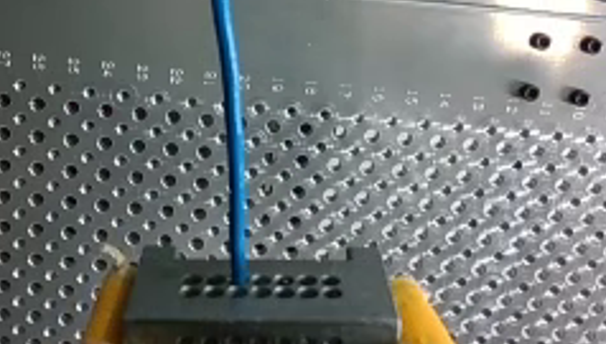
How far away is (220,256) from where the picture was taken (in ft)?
1.606

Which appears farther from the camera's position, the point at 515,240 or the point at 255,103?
the point at 515,240

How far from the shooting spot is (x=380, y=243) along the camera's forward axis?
1.597 feet

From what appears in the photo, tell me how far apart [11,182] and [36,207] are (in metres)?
0.022

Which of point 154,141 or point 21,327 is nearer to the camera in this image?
point 154,141

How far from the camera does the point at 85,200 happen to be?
46.2 centimetres

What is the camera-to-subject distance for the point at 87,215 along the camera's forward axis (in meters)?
0.465

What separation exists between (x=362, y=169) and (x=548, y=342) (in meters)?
0.173

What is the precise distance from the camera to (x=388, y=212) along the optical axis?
480 millimetres

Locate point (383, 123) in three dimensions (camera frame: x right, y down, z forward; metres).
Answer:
(0.048, -0.029, 0.462)

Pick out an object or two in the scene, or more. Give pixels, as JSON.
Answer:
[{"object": "matte connector", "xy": [253, 317]}]

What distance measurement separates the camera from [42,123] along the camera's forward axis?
446 mm

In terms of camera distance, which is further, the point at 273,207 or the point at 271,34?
the point at 273,207

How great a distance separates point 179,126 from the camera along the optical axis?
1.487ft

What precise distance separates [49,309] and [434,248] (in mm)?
249

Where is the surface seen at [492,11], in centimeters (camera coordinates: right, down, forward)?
(10.8, -9.2, 44.9)

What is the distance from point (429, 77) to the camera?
1.495ft

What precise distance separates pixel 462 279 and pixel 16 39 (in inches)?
12.20
